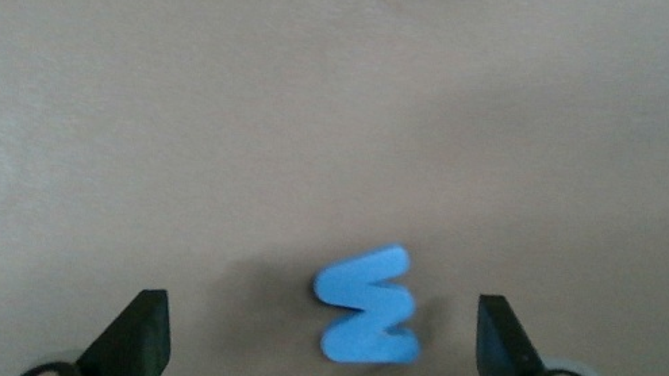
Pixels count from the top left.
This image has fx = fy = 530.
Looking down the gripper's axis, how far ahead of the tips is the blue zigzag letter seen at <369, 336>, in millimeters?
Around 8mm to go.

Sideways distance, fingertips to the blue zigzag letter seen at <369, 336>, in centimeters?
Approximately 1.4cm to the right.

